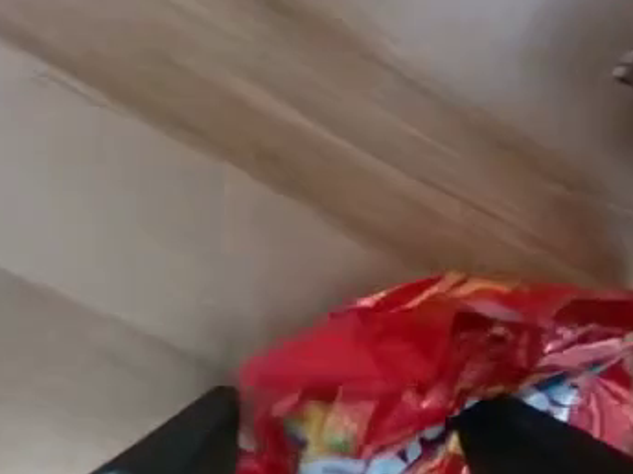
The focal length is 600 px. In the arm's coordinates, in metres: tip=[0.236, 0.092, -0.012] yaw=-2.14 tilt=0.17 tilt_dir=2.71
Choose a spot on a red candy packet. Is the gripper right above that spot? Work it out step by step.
Red candy packet: pixel (457, 338)
Where the gripper would land: (369, 419)
Error right in the picture ~ 0.011 m
Error up in the picture ~ 0.024 m
Picture right, in the arm's axes = (cos(yaw), sin(yaw)) = (cos(-2.14), sin(-2.14)) = (-0.539, -0.842)
Picture up, in the arm's axes = (-sin(yaw), cos(yaw)) = (0.842, -0.539)
Move = error right * picture right + error up * picture up = 0.011 * (-0.539, -0.842) + 0.024 * (0.842, -0.539) = (0.014, -0.022) m
Target = tip + move = (0.236, 0.092) + (0.014, -0.022) = (0.250, 0.070) m
Distance to move = sqrt(0.014**2 + (-0.022)**2) = 0.026 m
Lined up (within 0.02 m)? 0.026 >= 0.02, so no
